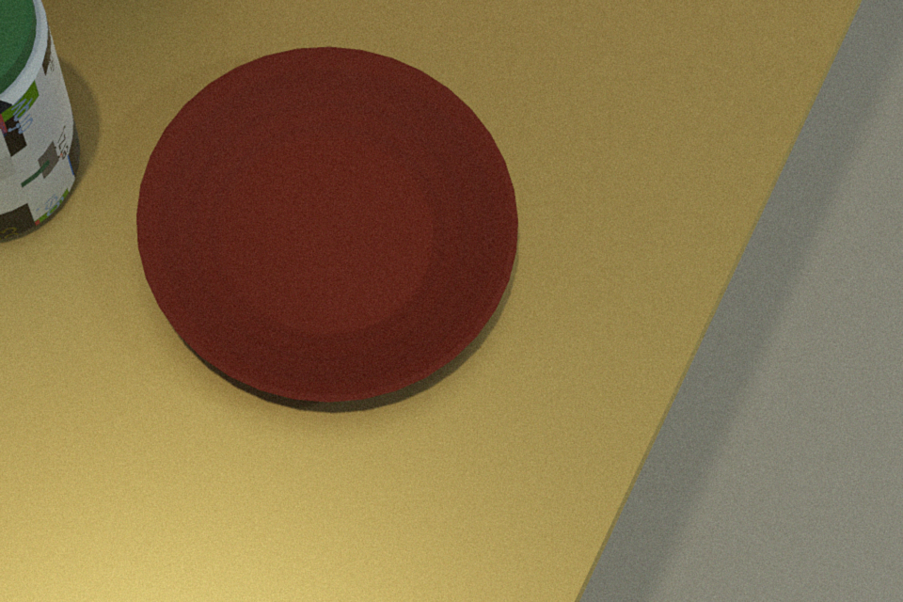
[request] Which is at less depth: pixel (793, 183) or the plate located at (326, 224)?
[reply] the plate located at (326, 224)
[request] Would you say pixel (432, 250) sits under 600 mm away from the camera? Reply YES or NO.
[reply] NO
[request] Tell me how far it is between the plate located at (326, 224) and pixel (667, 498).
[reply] 991 mm
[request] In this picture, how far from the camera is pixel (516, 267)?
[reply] 815 mm
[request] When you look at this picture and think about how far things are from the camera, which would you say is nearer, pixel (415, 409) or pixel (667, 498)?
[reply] pixel (415, 409)
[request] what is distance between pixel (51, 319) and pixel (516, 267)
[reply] 205 mm
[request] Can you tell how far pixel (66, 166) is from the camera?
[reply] 784 mm
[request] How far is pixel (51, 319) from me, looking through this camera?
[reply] 790 mm
